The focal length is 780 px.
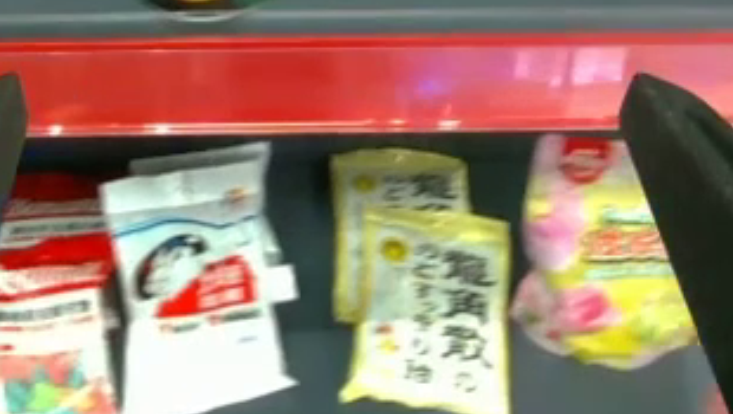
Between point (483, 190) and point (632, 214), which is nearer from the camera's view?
point (632, 214)

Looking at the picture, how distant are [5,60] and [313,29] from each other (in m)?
0.122

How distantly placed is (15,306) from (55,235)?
77 millimetres

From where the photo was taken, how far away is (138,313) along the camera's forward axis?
0.659 m

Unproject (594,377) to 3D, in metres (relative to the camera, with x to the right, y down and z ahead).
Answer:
(0.192, 0.144, 0.720)

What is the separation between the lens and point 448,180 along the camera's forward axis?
2.629 ft

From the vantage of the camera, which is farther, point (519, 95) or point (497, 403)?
point (497, 403)

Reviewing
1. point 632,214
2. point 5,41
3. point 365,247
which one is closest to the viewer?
point 5,41

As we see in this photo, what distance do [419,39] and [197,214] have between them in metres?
0.429

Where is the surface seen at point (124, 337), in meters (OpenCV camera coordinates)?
(-0.209, 0.112, 0.663)

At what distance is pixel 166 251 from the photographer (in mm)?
679

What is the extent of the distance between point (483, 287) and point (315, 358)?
16.4 centimetres

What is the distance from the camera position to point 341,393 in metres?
0.666

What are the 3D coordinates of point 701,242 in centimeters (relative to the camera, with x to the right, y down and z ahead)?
(4.5, 0.4, 11.3)

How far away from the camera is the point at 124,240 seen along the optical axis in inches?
26.69

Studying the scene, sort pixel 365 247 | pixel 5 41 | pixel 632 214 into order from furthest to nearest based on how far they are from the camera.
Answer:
1. pixel 365 247
2. pixel 632 214
3. pixel 5 41

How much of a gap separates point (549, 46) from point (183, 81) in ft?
0.487

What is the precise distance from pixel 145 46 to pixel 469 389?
46.7 centimetres

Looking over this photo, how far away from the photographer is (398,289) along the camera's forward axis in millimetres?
708

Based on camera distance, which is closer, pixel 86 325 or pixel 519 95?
pixel 519 95

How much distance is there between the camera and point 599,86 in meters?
0.335

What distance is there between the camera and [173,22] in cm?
29.6

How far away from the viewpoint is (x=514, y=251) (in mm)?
774
